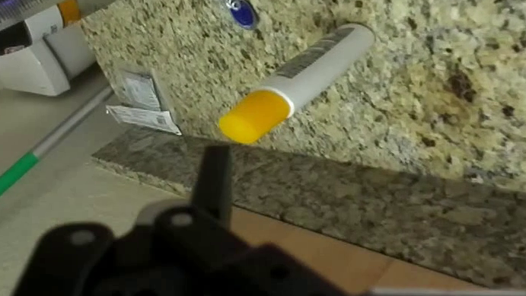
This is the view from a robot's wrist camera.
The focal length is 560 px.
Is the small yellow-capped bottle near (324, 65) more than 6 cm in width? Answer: No
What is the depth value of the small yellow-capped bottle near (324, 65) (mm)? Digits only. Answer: 338
